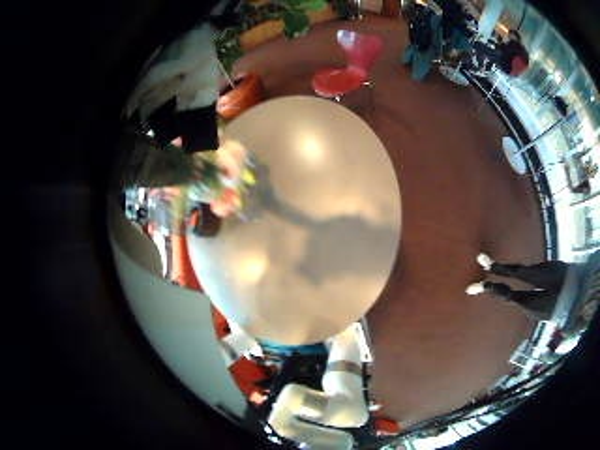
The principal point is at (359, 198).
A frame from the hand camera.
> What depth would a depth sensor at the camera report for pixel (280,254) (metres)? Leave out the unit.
0.329
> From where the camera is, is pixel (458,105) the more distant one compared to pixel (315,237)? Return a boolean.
true
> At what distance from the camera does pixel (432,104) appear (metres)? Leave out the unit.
1.438
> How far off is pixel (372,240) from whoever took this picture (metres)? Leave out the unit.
0.338
